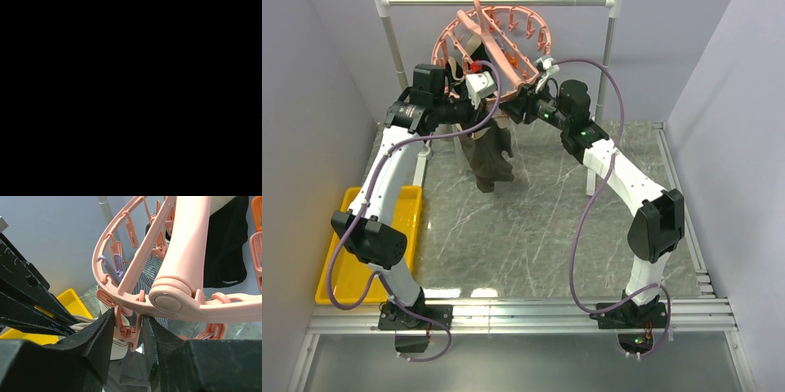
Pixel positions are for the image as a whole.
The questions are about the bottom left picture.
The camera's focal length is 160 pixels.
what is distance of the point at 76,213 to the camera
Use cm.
57.5
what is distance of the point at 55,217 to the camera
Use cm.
54.8
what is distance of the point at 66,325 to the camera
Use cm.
15.5
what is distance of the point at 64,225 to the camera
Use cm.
57.5
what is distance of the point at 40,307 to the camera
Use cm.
14.3
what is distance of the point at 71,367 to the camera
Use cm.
5.5
